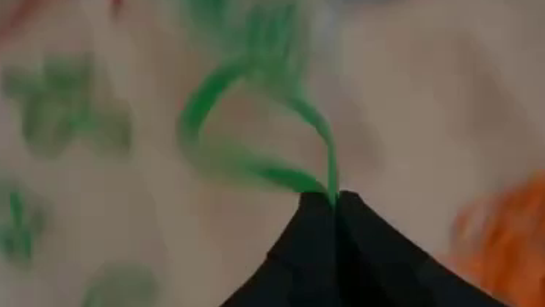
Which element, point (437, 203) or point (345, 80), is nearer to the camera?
point (437, 203)

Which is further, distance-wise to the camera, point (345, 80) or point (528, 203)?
point (345, 80)

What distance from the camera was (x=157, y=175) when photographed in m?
0.266

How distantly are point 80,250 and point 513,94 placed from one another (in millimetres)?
258

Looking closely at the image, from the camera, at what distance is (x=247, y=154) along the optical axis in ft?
0.880

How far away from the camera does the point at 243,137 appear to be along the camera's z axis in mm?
272

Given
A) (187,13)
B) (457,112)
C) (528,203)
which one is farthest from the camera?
(187,13)

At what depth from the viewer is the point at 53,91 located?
28.8 centimetres

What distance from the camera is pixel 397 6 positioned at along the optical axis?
0.983 ft

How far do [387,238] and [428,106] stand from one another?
0.209 metres

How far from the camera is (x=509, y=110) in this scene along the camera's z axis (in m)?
0.270

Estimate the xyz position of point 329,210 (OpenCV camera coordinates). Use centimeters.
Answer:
(1.2, 1.1, 9.5)

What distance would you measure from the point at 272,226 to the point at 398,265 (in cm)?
18.4

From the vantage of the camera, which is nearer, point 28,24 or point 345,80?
point 345,80

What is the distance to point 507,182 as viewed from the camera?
0.255m

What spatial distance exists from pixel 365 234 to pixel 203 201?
0.605 ft

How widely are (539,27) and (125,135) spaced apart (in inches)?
10.38

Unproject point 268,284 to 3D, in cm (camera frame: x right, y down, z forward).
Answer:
(-0.1, 1.8, 6.6)

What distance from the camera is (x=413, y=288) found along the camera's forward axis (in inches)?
2.55

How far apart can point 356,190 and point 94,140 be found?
0.493 feet

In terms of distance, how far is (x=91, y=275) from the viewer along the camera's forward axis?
249 millimetres

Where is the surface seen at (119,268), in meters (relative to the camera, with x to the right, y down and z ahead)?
(-0.078, 0.058, 0.250)

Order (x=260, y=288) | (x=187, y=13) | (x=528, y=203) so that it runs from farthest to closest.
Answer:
(x=187, y=13) → (x=528, y=203) → (x=260, y=288)
